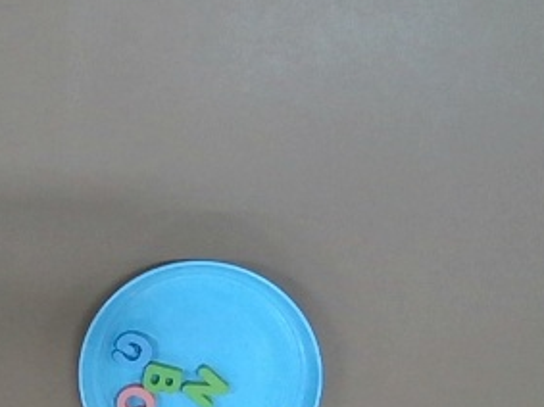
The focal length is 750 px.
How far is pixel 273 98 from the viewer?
59.4 centimetres

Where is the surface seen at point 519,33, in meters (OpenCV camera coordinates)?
(0.189, -0.131, 0.603)

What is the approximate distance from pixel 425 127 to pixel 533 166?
92 millimetres

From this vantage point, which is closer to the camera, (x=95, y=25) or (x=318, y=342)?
(x=95, y=25)

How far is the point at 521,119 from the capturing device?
2.013 ft

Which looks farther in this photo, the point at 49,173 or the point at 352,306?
the point at 352,306

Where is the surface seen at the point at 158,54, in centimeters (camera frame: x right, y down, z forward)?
(-9.0, -11.7, 58.0)

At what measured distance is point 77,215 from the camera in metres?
0.594

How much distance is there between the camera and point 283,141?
59.9 centimetres

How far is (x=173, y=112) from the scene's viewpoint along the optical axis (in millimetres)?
588

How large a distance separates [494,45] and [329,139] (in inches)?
5.72

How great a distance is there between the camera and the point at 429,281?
2.057 feet

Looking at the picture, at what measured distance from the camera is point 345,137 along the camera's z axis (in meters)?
0.603

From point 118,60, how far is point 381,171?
0.745 ft

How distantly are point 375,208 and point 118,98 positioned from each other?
22.4 centimetres

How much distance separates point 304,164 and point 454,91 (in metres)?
0.129

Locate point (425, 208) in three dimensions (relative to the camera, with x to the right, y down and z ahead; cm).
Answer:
(12.1, 0.4, 61.8)

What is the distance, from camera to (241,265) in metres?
0.613

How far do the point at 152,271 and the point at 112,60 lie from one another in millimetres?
170

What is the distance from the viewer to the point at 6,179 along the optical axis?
1.914 feet
